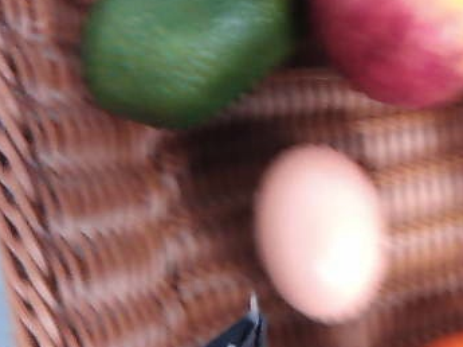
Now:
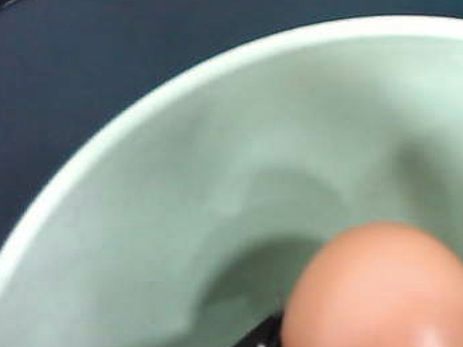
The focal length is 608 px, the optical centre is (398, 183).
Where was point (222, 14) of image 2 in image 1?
out of view
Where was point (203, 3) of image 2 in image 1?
out of view
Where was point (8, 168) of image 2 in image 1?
out of view
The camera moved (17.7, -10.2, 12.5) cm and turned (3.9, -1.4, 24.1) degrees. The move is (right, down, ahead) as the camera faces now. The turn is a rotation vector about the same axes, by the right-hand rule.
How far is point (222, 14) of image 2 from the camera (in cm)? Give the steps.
Same point in image 1: out of view, so can't triangulate
Estimated depth: about 15.8 cm
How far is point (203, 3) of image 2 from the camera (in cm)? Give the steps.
Same point in image 1: out of view, so can't triangulate
Estimated depth: about 15.8 cm
